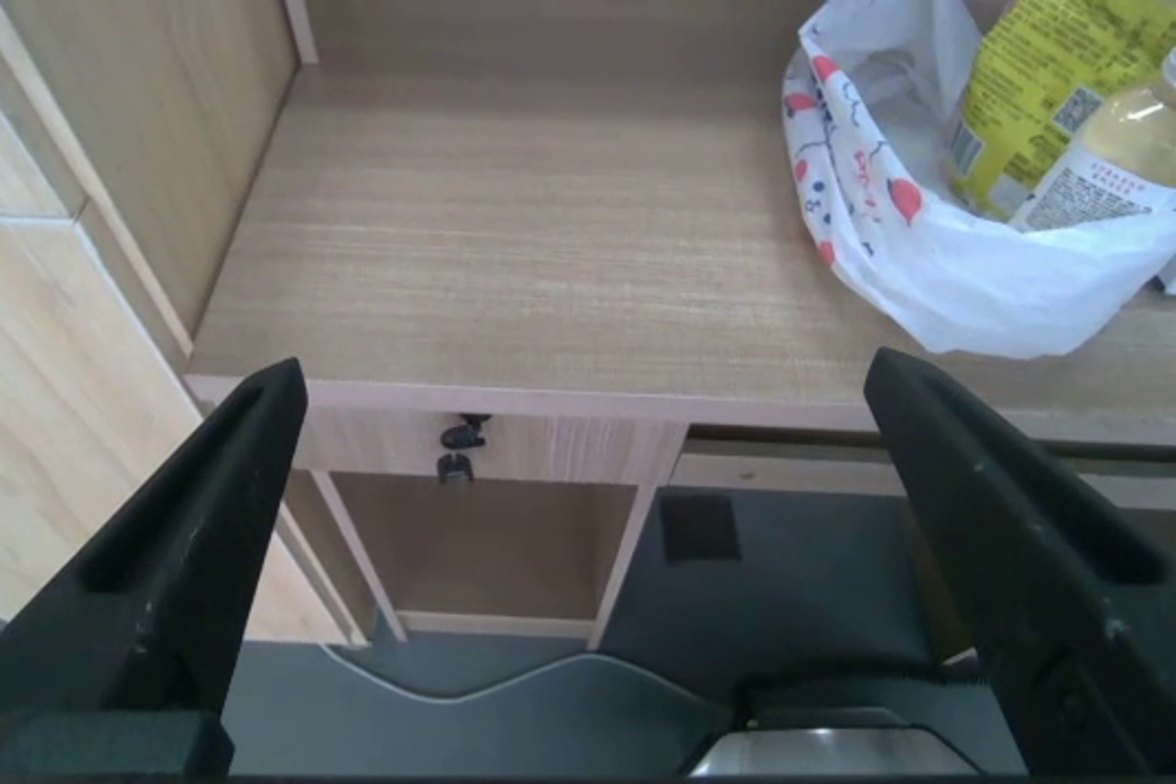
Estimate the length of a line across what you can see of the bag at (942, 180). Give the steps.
True span ≈ 24.4 cm
Opposite edges: (801, 47), (1099, 328)
Span in pixels = √((1099 - 801)² + (328 - 47)²) = 410 px
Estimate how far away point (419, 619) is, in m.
0.934
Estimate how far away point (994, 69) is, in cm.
45.7
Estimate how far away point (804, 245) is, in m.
0.475
